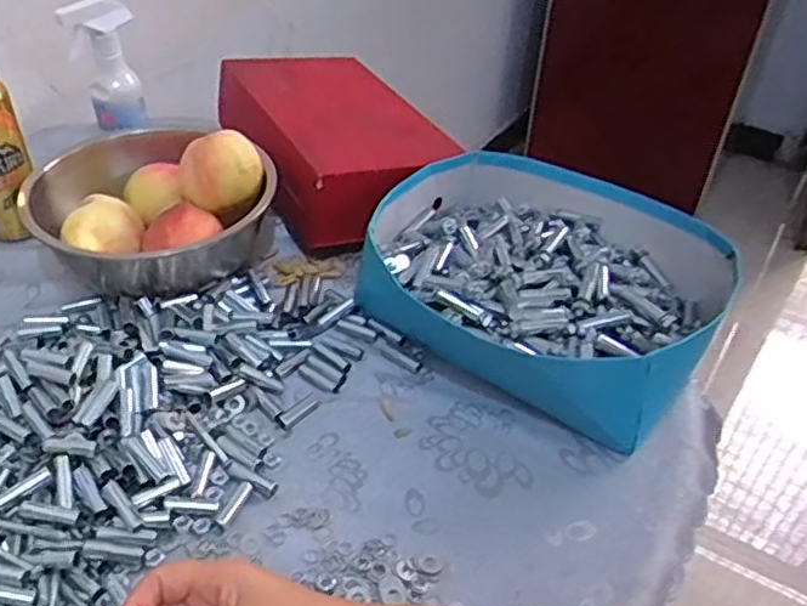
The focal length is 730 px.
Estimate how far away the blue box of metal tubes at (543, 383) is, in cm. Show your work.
Opposite edges: (387, 193), (701, 361)
Real span ≈ 32.3 cm
Span in the image = √((701 − 387)² + (361 − 193)²) = 356 px
Depth = focal length × real span / span in the image = 730 × 32.3 / 356 = 66.2 cm
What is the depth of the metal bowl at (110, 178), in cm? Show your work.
Opposite edges: (17, 209), (277, 189)
Real span ≈ 25.9 cm
Span in the image = √((277 − 17)² + (209 − 189)²) = 261 px
Depth = focal length × real span / span in the image = 730 × 25.9 / 261 = 72.4 cm
